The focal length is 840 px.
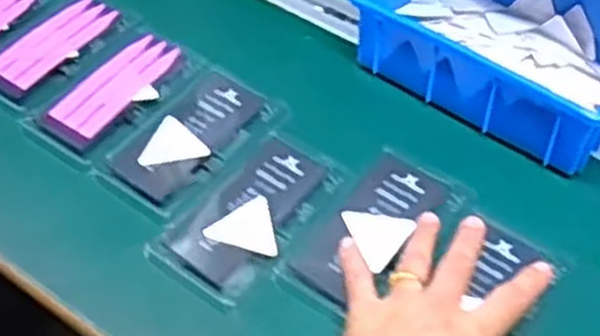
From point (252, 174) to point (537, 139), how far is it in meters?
0.192

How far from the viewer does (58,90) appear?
61.8 cm

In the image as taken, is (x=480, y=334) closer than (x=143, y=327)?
Yes

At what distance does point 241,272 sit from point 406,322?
12.0 centimetres

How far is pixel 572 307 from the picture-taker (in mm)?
500

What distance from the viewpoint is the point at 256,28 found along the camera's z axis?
26.45 inches

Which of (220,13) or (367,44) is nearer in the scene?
(367,44)

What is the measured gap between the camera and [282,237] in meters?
0.531

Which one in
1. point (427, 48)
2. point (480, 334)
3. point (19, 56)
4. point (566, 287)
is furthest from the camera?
point (19, 56)

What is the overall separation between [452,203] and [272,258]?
0.123 metres

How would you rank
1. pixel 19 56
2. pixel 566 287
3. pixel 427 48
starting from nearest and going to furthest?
pixel 566 287 < pixel 427 48 < pixel 19 56

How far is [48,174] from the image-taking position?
22.39 inches

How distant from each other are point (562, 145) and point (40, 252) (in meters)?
0.343

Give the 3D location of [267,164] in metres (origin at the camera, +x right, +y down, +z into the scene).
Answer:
(-0.022, -0.003, 0.569)

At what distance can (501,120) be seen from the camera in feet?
1.868

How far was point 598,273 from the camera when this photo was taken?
0.516 metres

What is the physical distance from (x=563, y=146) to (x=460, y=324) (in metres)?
0.167

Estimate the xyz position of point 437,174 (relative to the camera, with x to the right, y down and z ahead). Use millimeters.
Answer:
(92, 4, 561)

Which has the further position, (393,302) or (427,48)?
(427,48)

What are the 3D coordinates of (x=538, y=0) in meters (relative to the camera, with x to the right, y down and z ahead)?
(0.182, -0.128, 0.635)

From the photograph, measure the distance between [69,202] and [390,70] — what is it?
245 millimetres

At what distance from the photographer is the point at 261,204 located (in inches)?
21.50

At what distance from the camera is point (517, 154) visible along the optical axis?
0.571m
